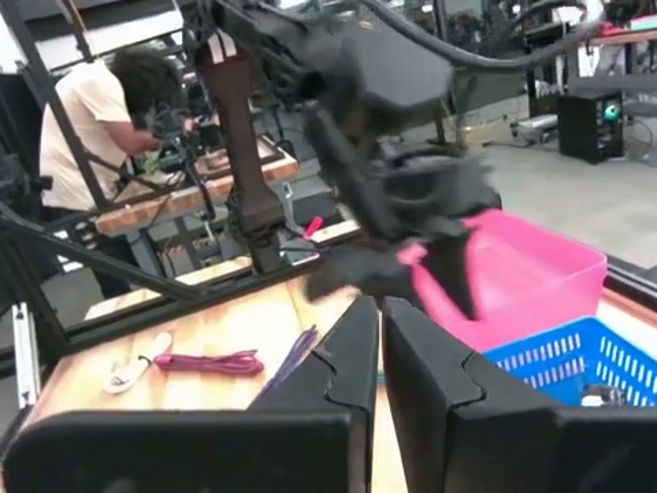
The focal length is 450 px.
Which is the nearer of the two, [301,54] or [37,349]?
[301,54]

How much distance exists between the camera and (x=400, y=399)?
8.7 cm

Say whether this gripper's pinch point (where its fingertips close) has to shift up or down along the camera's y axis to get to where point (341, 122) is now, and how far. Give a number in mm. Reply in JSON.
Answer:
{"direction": "up", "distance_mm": 101}

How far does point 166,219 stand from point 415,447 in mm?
1738

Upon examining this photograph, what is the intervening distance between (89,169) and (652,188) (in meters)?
3.016

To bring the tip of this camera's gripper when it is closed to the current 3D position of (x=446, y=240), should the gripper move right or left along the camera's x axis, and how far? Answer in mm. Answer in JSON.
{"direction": "right", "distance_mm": 77}

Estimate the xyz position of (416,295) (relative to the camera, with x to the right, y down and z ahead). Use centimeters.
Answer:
(6.5, 3.6, 32.7)

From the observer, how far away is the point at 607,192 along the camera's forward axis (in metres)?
2.738

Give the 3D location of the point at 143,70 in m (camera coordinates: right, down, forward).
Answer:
(-0.691, -0.657, 1.676)

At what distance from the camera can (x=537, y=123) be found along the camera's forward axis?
3.977m

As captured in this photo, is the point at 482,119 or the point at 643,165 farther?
the point at 482,119

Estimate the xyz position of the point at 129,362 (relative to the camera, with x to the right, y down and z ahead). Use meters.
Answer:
(-0.286, 0.166, 0.650)

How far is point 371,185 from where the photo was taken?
0.997 feet

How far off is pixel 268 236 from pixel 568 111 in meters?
3.344

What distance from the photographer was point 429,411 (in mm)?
71

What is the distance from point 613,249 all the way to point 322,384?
2491 millimetres

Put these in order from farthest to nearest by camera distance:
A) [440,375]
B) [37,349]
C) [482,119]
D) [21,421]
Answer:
1. [482,119]
2. [37,349]
3. [21,421]
4. [440,375]

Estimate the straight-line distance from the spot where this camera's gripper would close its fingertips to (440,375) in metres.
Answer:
0.041

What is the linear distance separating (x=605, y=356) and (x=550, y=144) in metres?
4.029

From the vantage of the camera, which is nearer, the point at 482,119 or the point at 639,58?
the point at 639,58

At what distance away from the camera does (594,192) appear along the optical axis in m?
2.786

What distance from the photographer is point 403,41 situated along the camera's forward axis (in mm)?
268

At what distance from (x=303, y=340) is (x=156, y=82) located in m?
1.482

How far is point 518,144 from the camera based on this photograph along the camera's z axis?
410.8cm

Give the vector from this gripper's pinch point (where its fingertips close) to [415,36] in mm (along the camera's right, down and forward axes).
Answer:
(39, -145, 159)

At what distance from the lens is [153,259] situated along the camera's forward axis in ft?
5.880

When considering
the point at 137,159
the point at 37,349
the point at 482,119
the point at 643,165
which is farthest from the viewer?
the point at 482,119
